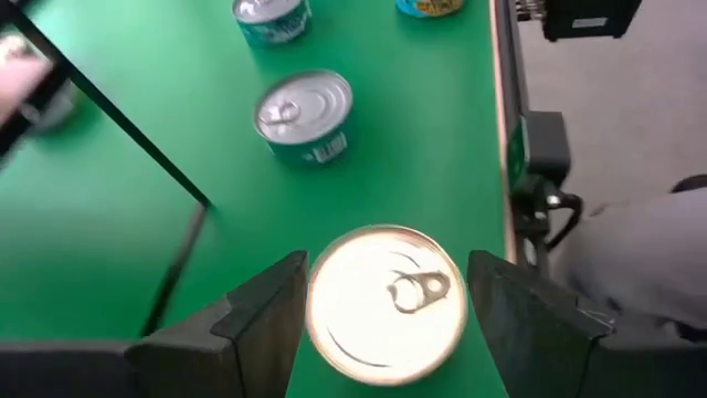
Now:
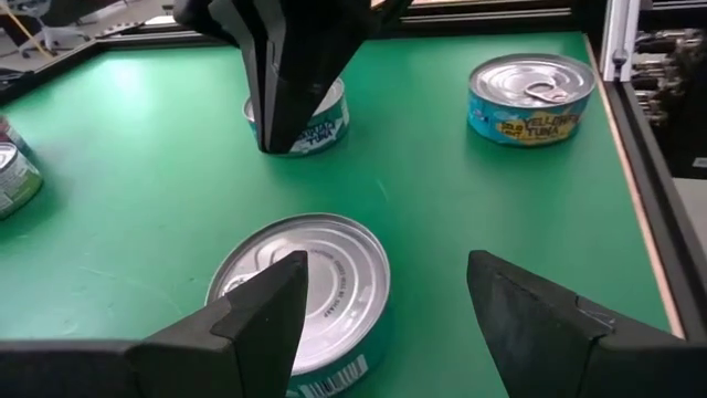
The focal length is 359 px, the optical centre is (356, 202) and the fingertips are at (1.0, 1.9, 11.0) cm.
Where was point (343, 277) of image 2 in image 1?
[326, 101]
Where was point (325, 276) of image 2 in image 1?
[316, 101]
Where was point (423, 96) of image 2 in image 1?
out of view
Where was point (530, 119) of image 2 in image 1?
out of view
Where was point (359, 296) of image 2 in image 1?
[337, 106]
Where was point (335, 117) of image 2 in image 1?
[301, 12]
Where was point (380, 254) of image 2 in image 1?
[346, 86]
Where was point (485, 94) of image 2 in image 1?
out of view
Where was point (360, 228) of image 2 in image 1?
[334, 75]
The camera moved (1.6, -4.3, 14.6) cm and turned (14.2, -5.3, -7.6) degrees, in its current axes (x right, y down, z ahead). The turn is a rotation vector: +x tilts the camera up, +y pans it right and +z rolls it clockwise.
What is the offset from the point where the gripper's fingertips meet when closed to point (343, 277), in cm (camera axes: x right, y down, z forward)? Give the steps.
Same point in image 1: (326, 101)
Lens distortion: small
With the camera's turn undone = (326, 101) rotated by (-14.2, 5.3, 7.6) degrees = (367, 192)
Parallax in y = 192 - 277 = -85 px
Pixels from centre = 192 - 202 = -10 px
Depth = (focal length * move down - pixels from centre * move ahead) / parallax = (359 * (-4.3) - (-10) * 14.6) / (-85) = (-1543.7 - (-146)) / (-85) = -1397.7 / (-85) = 16.4 cm
Right of the camera = (x - centre x) * depth / focal length = (343 - 356) * 16.4 / 359 = -0.6 cm
Down from the camera = (y - centre y) * depth / focal length = (277 - 202) * 16.4 / 359 = 3.4 cm
Offset = (right, down, depth) - fingertips = (-0.6, 3.4, 16.4) - (1.0, 1.9, 11.0) = (-1.6, 1.5, 5.4) cm
Between the fingers? no
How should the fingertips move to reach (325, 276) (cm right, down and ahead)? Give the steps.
Same point in image 1: (316, 101)
Lens distortion: small
With the camera's turn undone = (316, 101) rotated by (-14.2, 5.3, 7.6) degrees = (358, 191)
Parallax in y = 191 - 276 = -85 px
Pixels from centre = 191 - 202 = -11 px
Depth = (focal length * move down - pixels from centre * move ahead) / parallax = (359 * (-4.3) - (-11) * 14.6) / (-85) = (-1543.7 - (-160.6)) / (-85) = -1383.1 / (-85) = 16.3 cm
Right of the camera = (x - centre x) * depth / focal length = (325 - 356) * 16.3 / 359 = -1.4 cm
Down from the camera = (y - centre y) * depth / focal length = (276 - 202) * 16.3 / 359 = 3.4 cm
Offset = (right, down, depth) - fingertips = (-1.4, 3.4, 16.3) - (1.0, 1.9, 11.0) = (-2.4, 1.5, 5.3) cm
Between the fingers? no
